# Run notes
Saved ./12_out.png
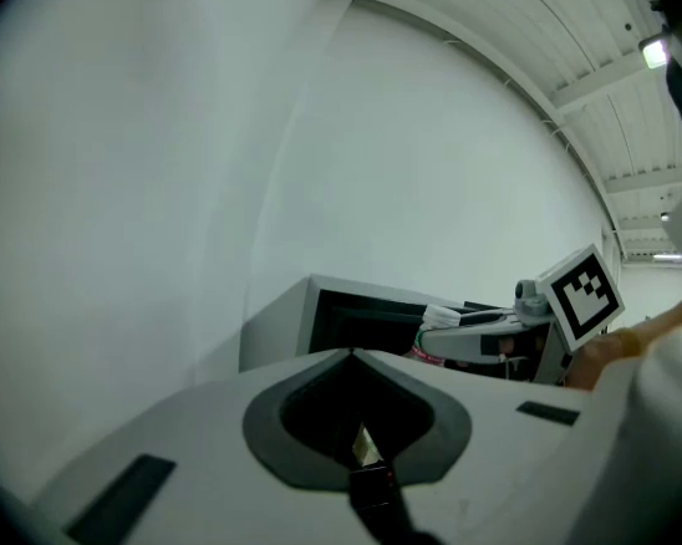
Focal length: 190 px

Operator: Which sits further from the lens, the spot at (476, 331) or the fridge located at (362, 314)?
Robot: the fridge located at (362, 314)
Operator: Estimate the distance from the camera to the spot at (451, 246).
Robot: about 68.4 cm
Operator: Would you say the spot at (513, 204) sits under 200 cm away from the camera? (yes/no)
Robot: yes
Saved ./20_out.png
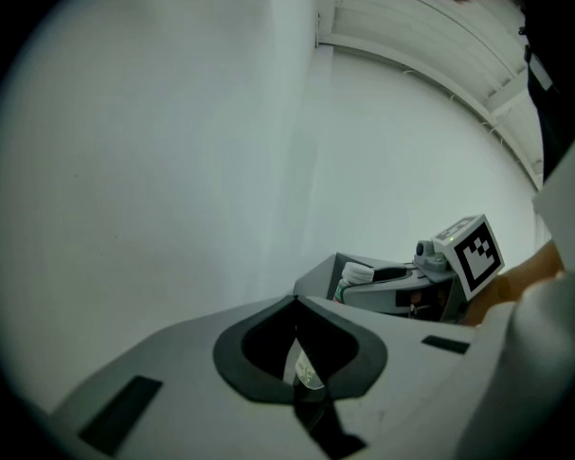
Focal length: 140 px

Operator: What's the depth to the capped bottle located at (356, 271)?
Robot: about 16.8 cm
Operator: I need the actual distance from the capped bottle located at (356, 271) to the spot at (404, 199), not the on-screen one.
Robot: about 75.3 cm
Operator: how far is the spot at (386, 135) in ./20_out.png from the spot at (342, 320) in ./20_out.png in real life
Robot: about 99.8 cm
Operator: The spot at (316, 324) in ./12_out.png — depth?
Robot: about 25.8 cm
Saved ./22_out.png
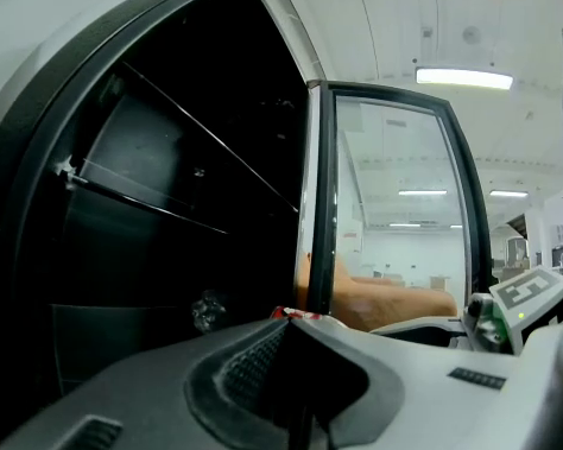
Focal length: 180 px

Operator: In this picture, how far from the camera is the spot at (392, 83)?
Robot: about 160.0 cm
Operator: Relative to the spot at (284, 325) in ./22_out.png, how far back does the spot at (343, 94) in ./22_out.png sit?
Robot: about 31.3 cm
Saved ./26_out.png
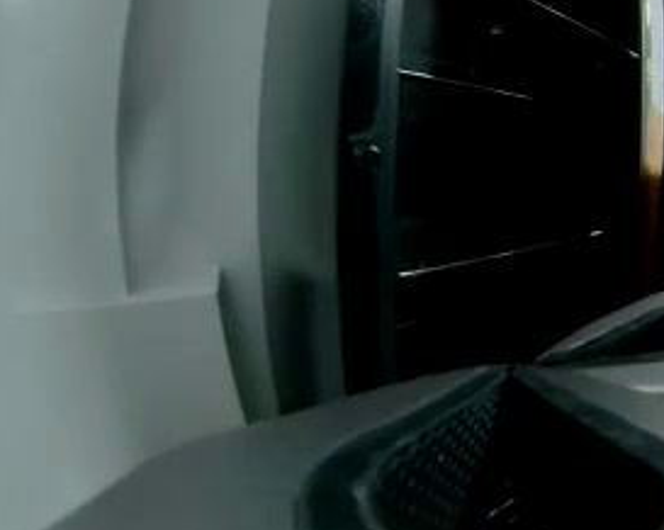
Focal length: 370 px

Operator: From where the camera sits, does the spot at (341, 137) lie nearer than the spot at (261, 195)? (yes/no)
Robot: yes
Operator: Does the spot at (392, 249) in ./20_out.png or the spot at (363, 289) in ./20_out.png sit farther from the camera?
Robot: the spot at (392, 249) in ./20_out.png
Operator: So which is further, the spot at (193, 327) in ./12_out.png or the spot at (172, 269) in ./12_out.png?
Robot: the spot at (193, 327) in ./12_out.png
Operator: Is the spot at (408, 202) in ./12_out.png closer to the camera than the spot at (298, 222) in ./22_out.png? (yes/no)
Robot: no
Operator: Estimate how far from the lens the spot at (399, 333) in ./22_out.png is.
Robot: about 15.2 cm
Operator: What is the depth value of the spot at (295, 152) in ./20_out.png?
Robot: about 64.6 cm
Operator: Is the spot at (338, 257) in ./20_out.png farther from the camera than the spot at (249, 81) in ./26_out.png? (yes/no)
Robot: yes
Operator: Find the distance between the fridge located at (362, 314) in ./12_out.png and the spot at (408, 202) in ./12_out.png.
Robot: about 53.2 cm
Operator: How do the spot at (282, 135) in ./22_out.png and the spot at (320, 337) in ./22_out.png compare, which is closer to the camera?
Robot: the spot at (320, 337) in ./22_out.png
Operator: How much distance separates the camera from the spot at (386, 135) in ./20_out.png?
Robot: about 64.3 cm
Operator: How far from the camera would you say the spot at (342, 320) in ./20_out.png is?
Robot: about 6.8 cm
